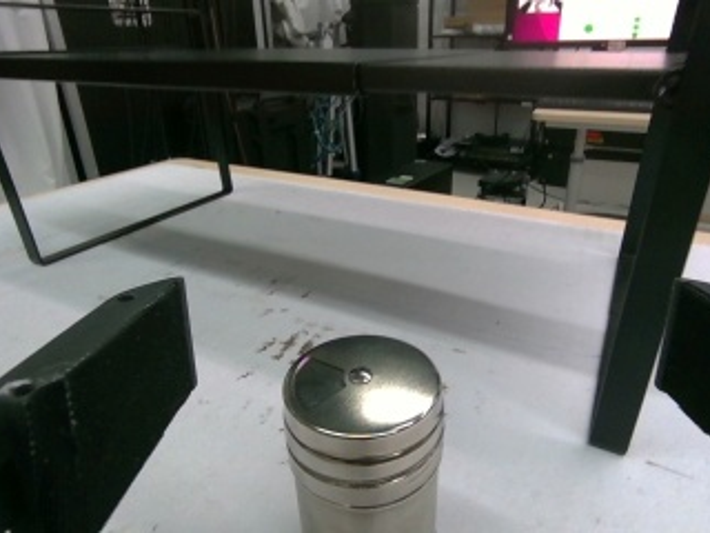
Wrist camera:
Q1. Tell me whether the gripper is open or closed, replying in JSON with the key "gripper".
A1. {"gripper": "open"}

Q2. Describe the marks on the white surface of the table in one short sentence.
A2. There are dark, patchy scuff marks on it.

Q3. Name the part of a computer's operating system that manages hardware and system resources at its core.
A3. The kernel

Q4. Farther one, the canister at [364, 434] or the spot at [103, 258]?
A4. spot at [103, 258]

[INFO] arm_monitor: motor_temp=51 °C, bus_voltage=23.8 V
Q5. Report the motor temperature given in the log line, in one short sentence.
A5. The motor temperature is 51 °C.

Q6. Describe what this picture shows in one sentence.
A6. A shiny metal canister stands between two dark gripper fingers on a white tabletop, with a black raised shelf behind it and a cluttered room in the background.

